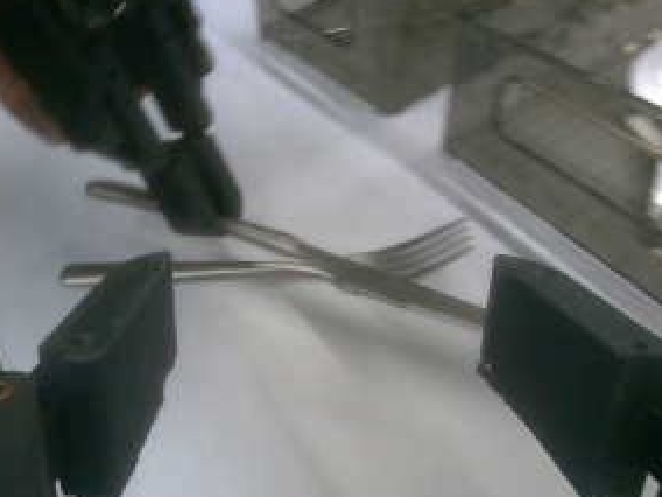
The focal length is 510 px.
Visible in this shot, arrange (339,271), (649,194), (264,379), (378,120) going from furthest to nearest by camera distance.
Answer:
(378,120) > (649,194) > (339,271) > (264,379)

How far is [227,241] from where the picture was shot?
0.818 ft

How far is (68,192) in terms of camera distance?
0.276 meters

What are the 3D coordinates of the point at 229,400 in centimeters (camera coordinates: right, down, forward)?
(-4.0, 5.9, 19.5)

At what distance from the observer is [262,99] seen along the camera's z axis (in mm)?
331

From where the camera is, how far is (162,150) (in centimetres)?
19.1

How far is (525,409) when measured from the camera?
0.091 meters

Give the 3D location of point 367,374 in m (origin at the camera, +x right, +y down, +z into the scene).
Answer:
(0.014, 0.050, 0.203)

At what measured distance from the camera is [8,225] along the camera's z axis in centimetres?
26.1

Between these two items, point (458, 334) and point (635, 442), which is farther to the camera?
point (458, 334)

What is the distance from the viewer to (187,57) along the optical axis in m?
0.199

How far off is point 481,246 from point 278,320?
0.102 m

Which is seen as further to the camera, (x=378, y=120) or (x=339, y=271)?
(x=378, y=120)

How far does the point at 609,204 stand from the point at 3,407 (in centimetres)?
22.4

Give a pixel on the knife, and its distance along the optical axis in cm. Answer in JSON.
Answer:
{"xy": [374, 278], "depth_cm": 23.1}

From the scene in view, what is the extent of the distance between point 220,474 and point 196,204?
106mm

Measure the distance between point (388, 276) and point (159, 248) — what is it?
113mm

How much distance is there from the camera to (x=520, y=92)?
230 mm
